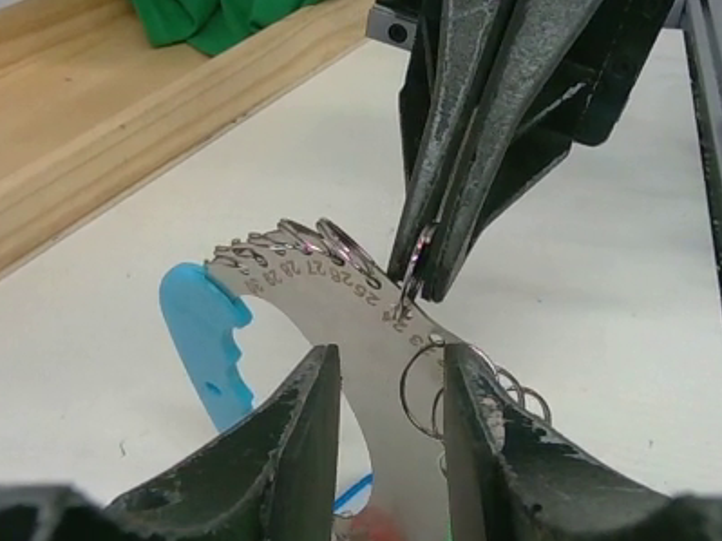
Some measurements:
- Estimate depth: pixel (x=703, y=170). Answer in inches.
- I'd estimate 19.3 in.
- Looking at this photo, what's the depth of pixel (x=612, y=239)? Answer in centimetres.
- 44.6 cm or so.
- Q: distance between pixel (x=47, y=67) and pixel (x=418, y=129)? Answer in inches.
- 21.3 in or so.
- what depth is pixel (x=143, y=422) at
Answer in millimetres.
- Somewhere near 374 mm.
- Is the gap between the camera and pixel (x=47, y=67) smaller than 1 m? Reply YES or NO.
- YES
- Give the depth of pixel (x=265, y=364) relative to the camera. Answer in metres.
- Depth: 0.395 m.
